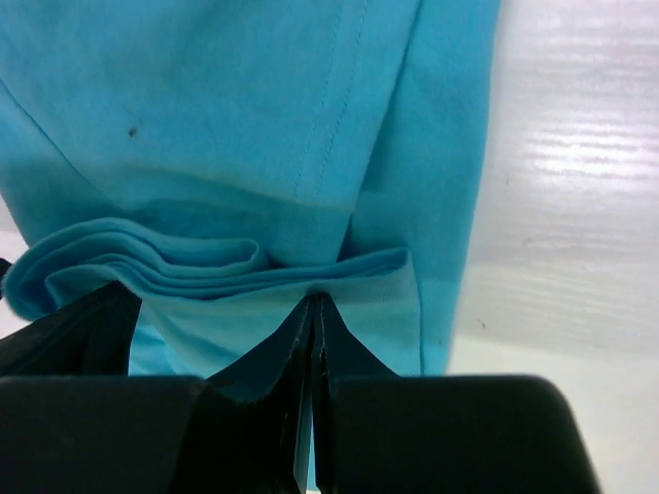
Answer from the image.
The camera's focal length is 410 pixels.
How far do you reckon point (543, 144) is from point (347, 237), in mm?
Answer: 70 mm.
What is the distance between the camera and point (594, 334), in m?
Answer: 0.164 m.
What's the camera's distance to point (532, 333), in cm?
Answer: 17.3 cm.
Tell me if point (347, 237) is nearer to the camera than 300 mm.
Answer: Yes.
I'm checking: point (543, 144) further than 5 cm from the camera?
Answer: Yes.
